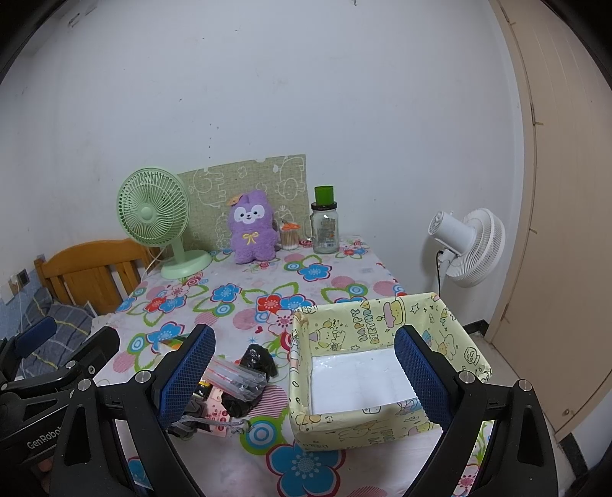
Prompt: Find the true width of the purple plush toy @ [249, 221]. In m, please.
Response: 0.127

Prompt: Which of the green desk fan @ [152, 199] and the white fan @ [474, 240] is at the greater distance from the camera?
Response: white fan

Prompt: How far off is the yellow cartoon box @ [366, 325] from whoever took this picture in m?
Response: 0.297

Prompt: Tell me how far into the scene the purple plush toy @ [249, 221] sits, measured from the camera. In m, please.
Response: 0.650

